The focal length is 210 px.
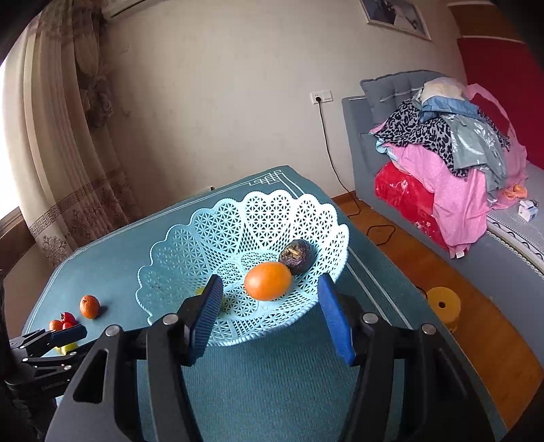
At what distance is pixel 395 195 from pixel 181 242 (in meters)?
1.324

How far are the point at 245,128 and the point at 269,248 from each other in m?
1.285

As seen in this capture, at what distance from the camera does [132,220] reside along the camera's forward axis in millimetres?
1292

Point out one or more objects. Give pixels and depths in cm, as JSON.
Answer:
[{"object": "basket", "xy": [177, 252], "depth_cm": 24.7}, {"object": "orange fruit", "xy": [268, 281], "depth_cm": 17.4}, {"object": "dark wrinkled fruit", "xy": [298, 257], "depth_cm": 20.1}]

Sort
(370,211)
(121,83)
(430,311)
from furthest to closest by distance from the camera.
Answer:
1. (370,211)
2. (121,83)
3. (430,311)

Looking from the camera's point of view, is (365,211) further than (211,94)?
Yes

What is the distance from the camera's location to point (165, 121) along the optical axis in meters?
1.176

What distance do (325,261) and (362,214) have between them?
4.969ft

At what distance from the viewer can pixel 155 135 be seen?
1.200 m

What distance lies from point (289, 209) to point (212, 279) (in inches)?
6.84

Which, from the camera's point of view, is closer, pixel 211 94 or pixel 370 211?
pixel 211 94

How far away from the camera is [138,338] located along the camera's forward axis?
6.5 cm

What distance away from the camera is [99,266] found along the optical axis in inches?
13.77

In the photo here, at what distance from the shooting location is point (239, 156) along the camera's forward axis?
1.413m

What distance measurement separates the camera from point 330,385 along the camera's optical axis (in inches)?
4.56

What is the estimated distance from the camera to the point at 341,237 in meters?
0.180

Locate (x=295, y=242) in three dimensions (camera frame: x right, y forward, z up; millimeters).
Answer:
(26, 214, -19)

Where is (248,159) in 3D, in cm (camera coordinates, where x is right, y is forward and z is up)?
(-15.5, 143.5, 46.3)
